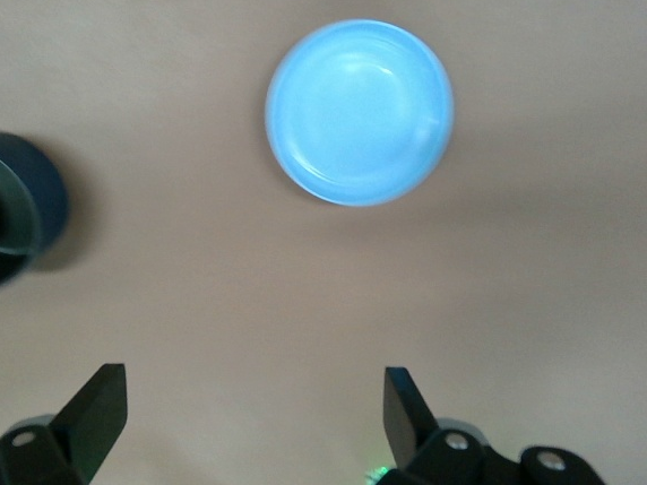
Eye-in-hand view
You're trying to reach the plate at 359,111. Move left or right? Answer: right
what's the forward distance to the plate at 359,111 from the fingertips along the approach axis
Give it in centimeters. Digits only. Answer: 34.8
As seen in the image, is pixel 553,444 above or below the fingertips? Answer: below
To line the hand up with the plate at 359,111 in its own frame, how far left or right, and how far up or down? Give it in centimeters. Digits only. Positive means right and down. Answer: (9.5, -13.8)
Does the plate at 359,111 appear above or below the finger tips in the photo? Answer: above
